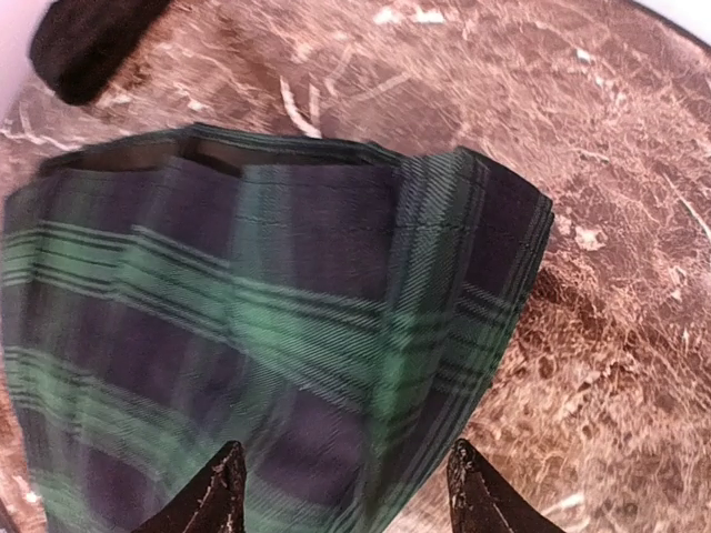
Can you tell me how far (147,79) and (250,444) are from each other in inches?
11.27

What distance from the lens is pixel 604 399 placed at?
0.465 feet

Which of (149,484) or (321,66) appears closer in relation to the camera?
(149,484)

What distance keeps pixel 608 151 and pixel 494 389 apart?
13.2 centimetres

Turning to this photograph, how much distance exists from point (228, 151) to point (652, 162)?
21.9 cm

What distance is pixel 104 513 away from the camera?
0.15 m

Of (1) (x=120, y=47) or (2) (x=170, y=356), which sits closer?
(2) (x=170, y=356)

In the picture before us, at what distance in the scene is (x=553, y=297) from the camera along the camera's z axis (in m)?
0.16

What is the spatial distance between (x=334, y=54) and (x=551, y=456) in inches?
9.84

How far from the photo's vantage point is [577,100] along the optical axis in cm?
16.4

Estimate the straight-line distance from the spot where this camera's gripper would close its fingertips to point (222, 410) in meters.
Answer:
0.08

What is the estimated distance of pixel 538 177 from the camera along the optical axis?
166mm

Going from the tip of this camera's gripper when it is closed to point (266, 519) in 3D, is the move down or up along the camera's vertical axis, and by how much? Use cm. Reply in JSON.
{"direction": "down", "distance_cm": 4.7}

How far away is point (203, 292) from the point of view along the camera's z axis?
16.7 cm

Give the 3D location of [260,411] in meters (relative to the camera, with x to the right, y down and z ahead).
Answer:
(-0.033, 0.057, 0.140)

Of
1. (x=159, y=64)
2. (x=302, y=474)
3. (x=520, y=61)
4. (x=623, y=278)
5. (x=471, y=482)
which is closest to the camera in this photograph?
(x=471, y=482)

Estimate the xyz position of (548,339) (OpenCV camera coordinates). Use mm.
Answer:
(92, 33, 155)

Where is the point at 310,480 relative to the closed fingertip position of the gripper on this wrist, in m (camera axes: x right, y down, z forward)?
(-0.013, 0.026, 0.030)

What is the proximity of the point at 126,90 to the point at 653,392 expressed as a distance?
0.42 metres

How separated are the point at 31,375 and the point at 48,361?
22 mm

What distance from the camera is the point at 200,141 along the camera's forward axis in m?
0.18

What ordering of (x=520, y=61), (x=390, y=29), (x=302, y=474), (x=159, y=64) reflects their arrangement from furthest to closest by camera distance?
(x=159, y=64) > (x=390, y=29) > (x=520, y=61) > (x=302, y=474)

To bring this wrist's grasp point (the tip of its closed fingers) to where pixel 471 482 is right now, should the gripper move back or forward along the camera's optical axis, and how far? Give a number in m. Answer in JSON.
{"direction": "back", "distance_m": 0.023}

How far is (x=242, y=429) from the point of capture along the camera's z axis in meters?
0.14

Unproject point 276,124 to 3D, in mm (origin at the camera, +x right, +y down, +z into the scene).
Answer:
(-41, -84, 212)

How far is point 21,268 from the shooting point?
0.631 feet

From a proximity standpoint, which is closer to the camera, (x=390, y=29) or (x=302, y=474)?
(x=302, y=474)
